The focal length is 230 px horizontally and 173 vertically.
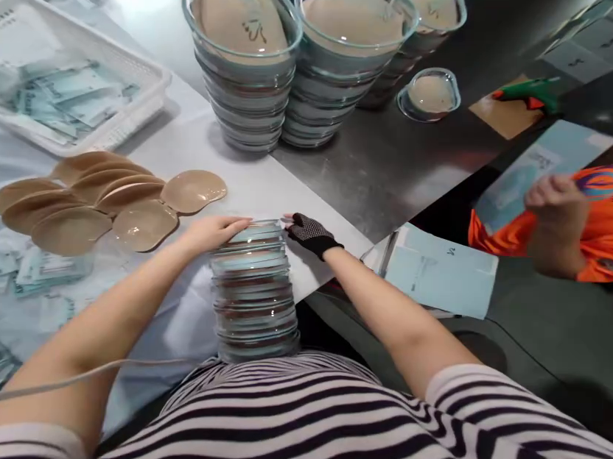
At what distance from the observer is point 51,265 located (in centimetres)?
43.4

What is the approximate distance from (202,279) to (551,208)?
713 mm

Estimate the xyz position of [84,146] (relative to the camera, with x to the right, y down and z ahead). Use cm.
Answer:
(-42.6, -21.2, 38.1)

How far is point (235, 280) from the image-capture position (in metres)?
0.44

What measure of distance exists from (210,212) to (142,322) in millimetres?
325

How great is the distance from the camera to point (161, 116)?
1.681 feet

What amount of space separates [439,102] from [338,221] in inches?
18.99

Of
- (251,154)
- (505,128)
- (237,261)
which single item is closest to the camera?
(237,261)

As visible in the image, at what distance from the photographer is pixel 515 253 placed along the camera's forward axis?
85.3cm

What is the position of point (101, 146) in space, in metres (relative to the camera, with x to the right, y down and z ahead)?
(-0.434, -0.233, 0.426)

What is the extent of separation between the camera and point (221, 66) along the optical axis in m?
0.29

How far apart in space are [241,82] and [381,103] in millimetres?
461

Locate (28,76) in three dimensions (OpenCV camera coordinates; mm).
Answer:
(-591, -431, 398)

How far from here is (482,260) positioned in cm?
67.1

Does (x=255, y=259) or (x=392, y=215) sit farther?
(x=392, y=215)

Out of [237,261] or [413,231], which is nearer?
[237,261]

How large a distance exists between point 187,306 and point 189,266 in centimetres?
12.4

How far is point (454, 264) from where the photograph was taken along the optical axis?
0.64m

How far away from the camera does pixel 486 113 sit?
2.376ft

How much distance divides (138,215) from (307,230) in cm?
36.2

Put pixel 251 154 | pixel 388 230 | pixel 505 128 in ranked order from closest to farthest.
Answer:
pixel 251 154, pixel 388 230, pixel 505 128

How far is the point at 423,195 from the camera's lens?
2.237 ft
